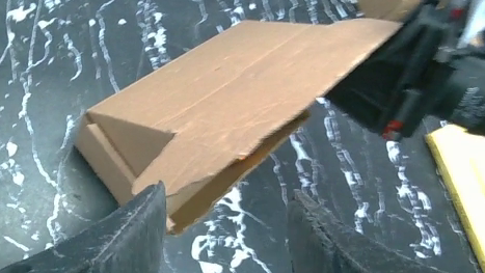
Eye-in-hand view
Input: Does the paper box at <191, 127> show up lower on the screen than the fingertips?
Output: no
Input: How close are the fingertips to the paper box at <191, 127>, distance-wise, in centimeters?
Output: ~7.6 centimeters
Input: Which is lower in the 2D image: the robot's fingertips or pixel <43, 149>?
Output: the robot's fingertips
